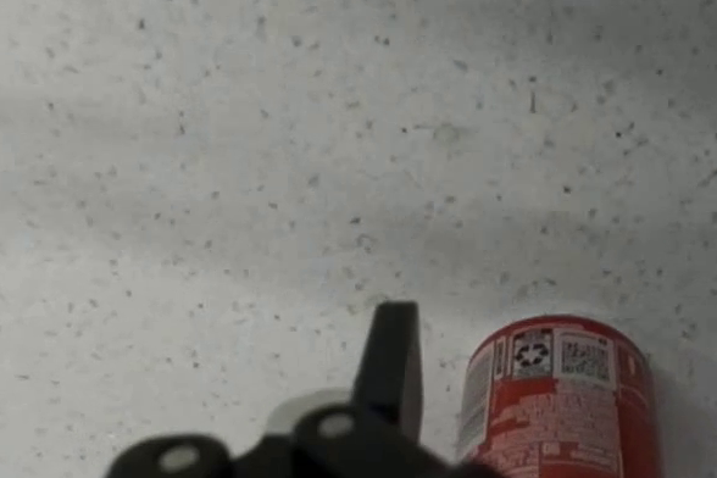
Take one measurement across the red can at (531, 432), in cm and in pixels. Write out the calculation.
Physical size ≈ 5.4 cm
Endpoints: (458, 443), (656, 416)
Apparent size = √((656 − 458)² + (443 − 416)²) = 200 px
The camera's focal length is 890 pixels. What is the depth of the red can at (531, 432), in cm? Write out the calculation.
Distance from the camera = focal length × physical size ÷ apparent size = 890 × 5.4 ÷ 200 = 24.0 cm
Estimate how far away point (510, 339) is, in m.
0.255
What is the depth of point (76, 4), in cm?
21.9
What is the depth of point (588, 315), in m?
0.261
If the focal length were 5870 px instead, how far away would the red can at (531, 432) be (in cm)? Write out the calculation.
Distance from the camera = focal length × physical size ÷ apparent size = 5870 × 5.4 ÷ 200 = 158.5 cm
